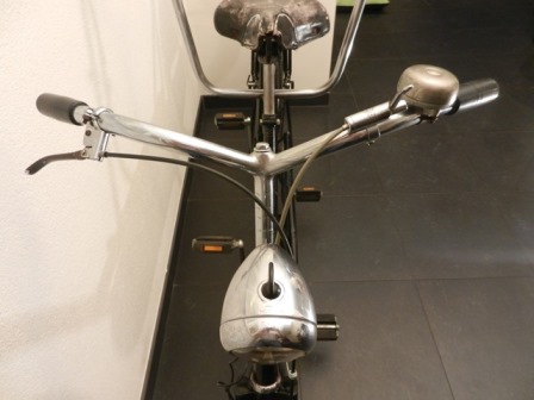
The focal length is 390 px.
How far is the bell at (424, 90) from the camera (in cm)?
43.2
